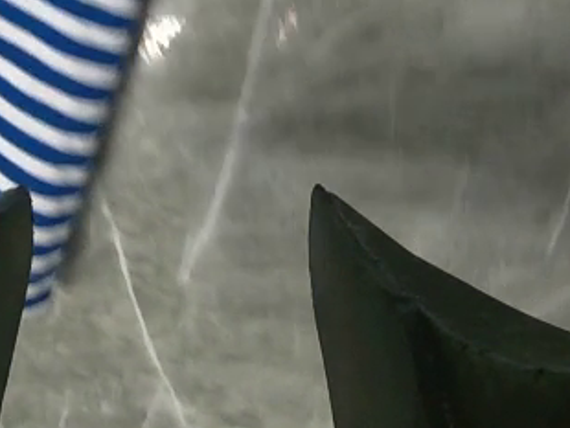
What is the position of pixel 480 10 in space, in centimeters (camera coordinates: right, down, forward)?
(4.0, -4.2, 15.1)

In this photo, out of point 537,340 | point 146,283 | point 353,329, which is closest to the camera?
point 537,340

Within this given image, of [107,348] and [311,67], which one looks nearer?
[311,67]

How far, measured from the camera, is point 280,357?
0.691 feet

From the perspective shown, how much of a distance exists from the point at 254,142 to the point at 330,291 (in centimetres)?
5.8

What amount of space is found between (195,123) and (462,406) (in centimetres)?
12.3

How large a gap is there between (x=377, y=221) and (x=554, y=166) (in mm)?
42

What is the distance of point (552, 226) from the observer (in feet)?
0.569

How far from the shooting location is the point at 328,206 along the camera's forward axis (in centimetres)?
13.7

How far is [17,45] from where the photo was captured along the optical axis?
0.166 meters

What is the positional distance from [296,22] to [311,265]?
0.177 ft

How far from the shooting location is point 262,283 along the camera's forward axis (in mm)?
199

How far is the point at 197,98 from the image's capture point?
6.86 inches

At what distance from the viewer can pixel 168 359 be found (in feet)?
0.724

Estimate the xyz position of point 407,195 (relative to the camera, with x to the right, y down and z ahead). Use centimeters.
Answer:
(2.8, -0.5, 17.7)

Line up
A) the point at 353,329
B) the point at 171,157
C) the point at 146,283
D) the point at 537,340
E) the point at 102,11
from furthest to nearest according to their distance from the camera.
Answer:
1. the point at 146,283
2. the point at 171,157
3. the point at 102,11
4. the point at 353,329
5. the point at 537,340

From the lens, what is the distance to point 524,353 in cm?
7.5

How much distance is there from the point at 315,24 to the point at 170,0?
0.113 feet

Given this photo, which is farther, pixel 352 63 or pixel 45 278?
pixel 45 278

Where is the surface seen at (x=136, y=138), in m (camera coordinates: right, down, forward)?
(-0.038, -0.019, 0.184)

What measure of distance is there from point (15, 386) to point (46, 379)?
0.55 inches

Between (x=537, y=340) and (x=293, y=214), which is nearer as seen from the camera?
(x=537, y=340)

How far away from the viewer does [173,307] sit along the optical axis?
210 mm
